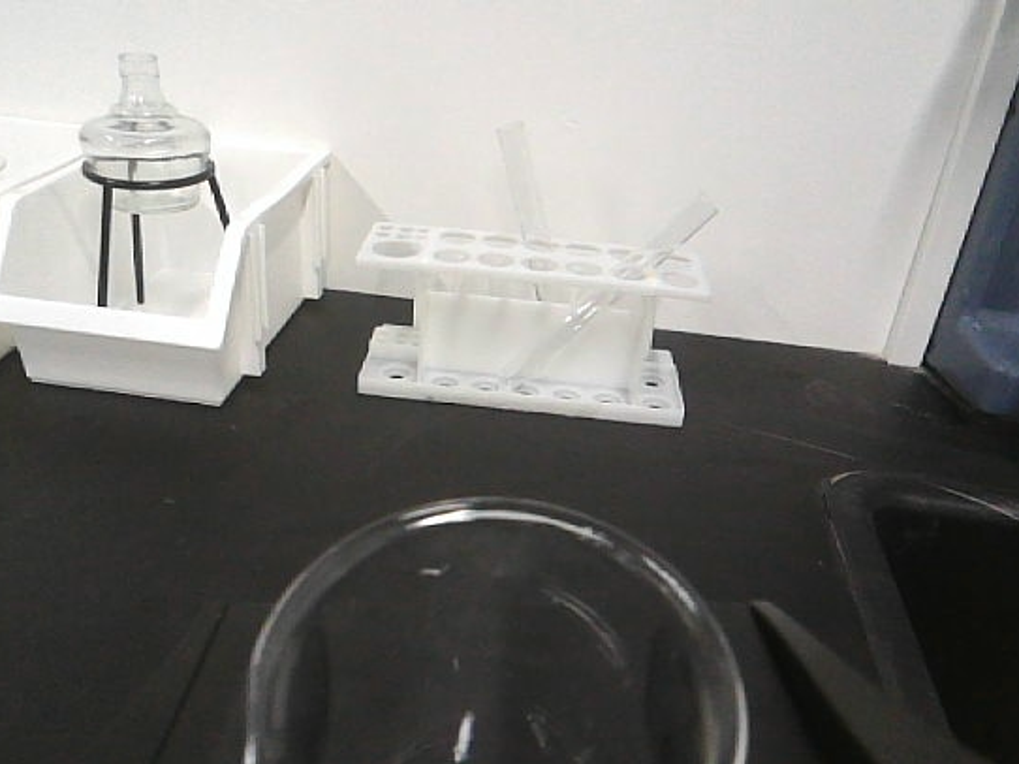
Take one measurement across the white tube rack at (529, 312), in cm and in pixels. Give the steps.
Actual span ~ 11.2 cm
Opposite edges: (519, 408), (537, 240)
Apparent span = sqrt((537 - 519)**2 + (408 - 240)**2) = 169 px
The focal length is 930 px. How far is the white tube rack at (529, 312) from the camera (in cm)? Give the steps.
Distance from the camera = focal length * actual span / apparent span = 930 * 11.2 / 169 = 61.6 cm
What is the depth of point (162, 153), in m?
0.57
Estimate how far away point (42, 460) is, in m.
0.54
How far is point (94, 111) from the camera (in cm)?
73.3
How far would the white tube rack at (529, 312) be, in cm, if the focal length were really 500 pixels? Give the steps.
Distance from the camera = focal length * actual span / apparent span = 500 * 11.2 / 169 = 33.1 cm
